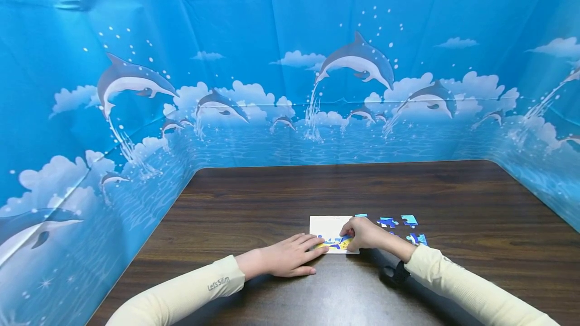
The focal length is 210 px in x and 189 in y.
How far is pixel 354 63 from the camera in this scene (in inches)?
20.68

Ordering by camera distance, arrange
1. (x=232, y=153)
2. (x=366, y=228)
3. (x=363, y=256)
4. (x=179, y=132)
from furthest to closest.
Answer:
(x=232, y=153)
(x=179, y=132)
(x=363, y=256)
(x=366, y=228)

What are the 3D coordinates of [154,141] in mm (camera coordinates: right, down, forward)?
(-394, -66, 591)

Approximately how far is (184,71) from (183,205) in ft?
1.382

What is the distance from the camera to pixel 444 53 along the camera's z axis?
1.622 feet

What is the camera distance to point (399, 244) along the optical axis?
373mm

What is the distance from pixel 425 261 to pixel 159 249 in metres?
0.578

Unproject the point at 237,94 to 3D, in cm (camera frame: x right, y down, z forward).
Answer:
(-16.7, -21.3, 60.5)

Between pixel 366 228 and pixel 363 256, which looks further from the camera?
pixel 363 256

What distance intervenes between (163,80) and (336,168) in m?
0.588

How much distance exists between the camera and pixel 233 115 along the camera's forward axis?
2.114ft

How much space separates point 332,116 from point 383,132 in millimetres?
165

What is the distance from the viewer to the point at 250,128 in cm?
67.5

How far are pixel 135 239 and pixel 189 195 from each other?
7.24 inches

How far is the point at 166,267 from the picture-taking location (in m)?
0.486

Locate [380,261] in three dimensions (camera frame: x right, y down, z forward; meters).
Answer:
(0.176, 0.231, 0.449)

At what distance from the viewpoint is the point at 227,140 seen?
2.333 ft

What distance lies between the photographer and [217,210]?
613 mm

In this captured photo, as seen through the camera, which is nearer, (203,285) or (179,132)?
(203,285)

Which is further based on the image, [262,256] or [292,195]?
[292,195]

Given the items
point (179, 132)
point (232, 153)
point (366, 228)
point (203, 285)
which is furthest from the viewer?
point (232, 153)

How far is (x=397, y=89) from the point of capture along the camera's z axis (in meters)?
0.555

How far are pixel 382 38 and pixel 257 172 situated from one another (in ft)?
1.831
